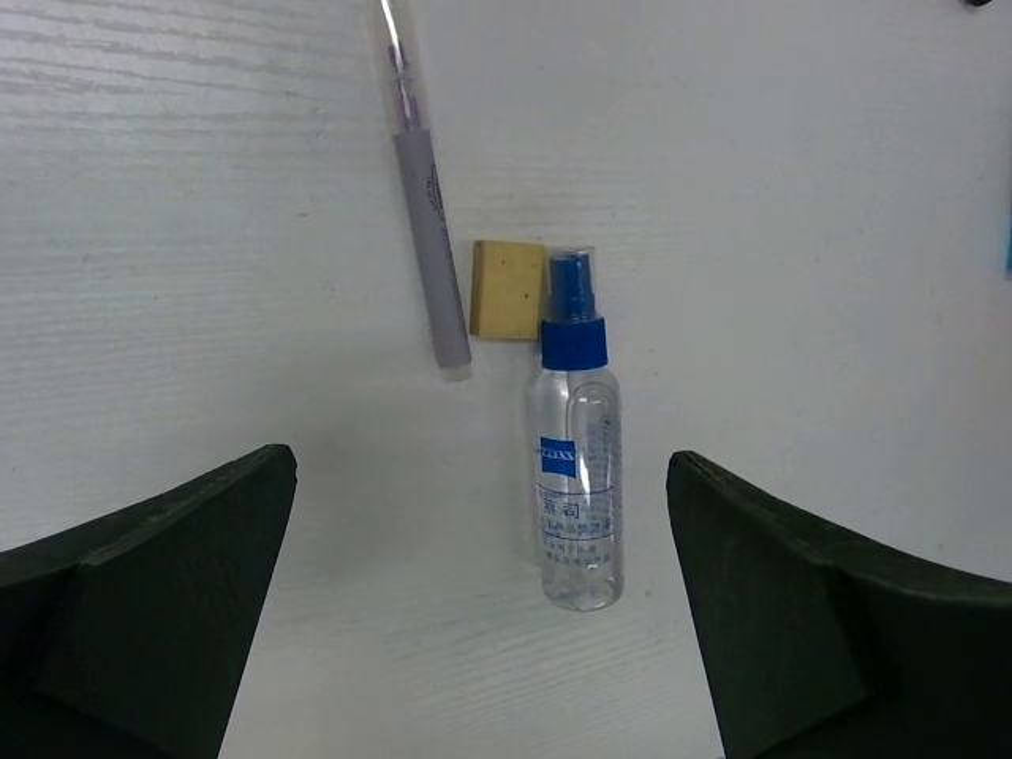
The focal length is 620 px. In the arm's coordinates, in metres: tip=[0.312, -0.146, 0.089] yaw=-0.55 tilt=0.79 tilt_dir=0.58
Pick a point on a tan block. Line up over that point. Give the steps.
Tan block: pixel (508, 286)
Spot straight below the gripper: (403, 402)
Error right in the picture: about 0.033 m
Error up in the picture: about 0.039 m
Picture right, in the arm's axes = (cos(yaw), sin(yaw)) = (cos(-0.55), sin(-0.55)) = (0.853, -0.523)
Picture up, in the arm's axes = (-sin(yaw), cos(yaw)) = (0.523, 0.853)
Move = error right * picture right + error up * picture up = 0.033 * (0.853, -0.523) + 0.039 * (0.523, 0.853) = (0.049, 0.016) m
Target = tip + move = (0.312, -0.146) + (0.049, 0.016) = (0.361, -0.130) m
Distance to move = sqrt(0.049^2 + 0.016^2) = 0.052 m
Lined up to begin with (within 0.02 m)? 0.052 >= 0.02, so no
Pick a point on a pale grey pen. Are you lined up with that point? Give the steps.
Pale grey pen: pixel (426, 206)
Spot straight below the gripper: (403, 402)
Error right in the picture: about 0.007 m
Error up in the picture: about 0.064 m
Picture right, in the arm's axes = (cos(yaw), sin(yaw)) = (cos(-0.55), sin(-0.55)) = (0.853, -0.523)
Picture up, in the arm's axes = (-sin(yaw), cos(yaw)) = (0.523, 0.853)
Move = error right * picture right + error up * picture up = 0.007 * (0.853, -0.523) + 0.064 * (0.523, 0.853) = (0.039, 0.051) m
Target = tip + move = (0.312, -0.146) + (0.039, 0.051) = (0.351, -0.095) m
Distance to move = sqrt(0.039^2 + 0.051^2) = 0.064 m
Lined up (within 0.02 m)? 0.064 >= 0.02, so no
